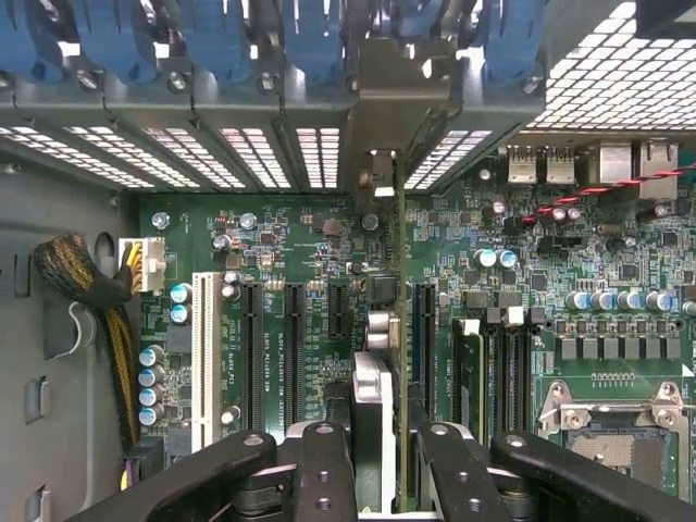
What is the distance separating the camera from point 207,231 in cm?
20.6

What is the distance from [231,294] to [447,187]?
0.368ft

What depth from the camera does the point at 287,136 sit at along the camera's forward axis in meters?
0.119

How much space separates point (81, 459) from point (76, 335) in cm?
5.2

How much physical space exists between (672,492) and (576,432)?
0.057 m

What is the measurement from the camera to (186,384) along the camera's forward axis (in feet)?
0.670

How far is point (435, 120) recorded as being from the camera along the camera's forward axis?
0.111 meters

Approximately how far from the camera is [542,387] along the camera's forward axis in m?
0.209

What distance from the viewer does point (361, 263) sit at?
0.678ft

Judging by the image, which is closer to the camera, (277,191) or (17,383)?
(17,383)

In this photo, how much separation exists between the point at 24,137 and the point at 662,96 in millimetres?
199

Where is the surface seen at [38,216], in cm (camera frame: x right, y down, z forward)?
(-10.6, -1.7, 14.5)

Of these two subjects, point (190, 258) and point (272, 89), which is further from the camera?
point (190, 258)

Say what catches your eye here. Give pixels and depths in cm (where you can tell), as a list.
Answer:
- gpu (399, 327)
- green motherboard (327, 250): 20.7 cm

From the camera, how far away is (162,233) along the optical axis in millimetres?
205

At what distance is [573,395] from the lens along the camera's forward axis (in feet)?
0.686

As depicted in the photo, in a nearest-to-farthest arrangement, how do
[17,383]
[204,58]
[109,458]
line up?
1. [204,58]
2. [17,383]
3. [109,458]

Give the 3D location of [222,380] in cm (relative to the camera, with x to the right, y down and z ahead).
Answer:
(-5.9, 5.4, 20.4)
